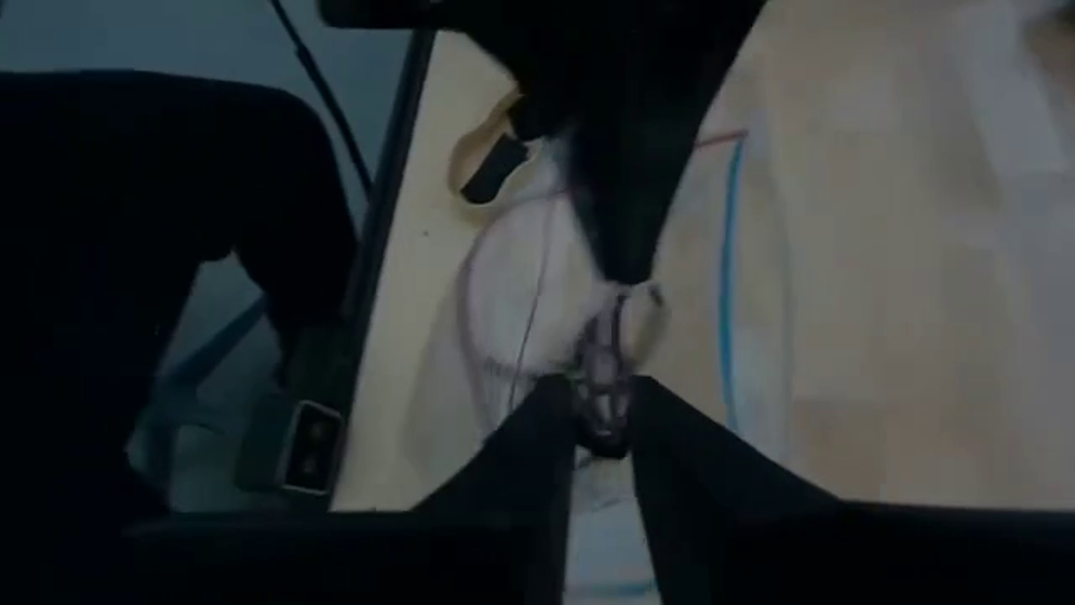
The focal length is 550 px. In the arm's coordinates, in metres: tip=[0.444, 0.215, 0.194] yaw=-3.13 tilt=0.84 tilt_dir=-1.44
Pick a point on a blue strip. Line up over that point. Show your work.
Blue strip: at (726, 279)
Spot straight below the gripper: (611, 511)
Error right in the image: about 0.073 m
Error up in the image: about 0.128 m
Image right, in the arm's axes = (cos(yaw), sin(yaw)) = (cos(-3.13), sin(-3.13)) = (-1.000, -0.012)
Image up, in the arm's axes = (-sin(yaw), cos(yaw)) = (0.012, -1.000)
Move = error right * image right + error up * image up = 0.073 * (-1.000, -0.012) + 0.128 * (0.012, -1.000) = (-0.071, -0.129) m
Goal = tip + move = (0.444, 0.215) + (-0.071, -0.129) = (0.373, 0.086) m
Distance to move = sqrt((-0.071)^2 + (-0.129)^2) = 0.147 m
Already lined up (within 0.02 m)? 0.147 >= 0.02, so no
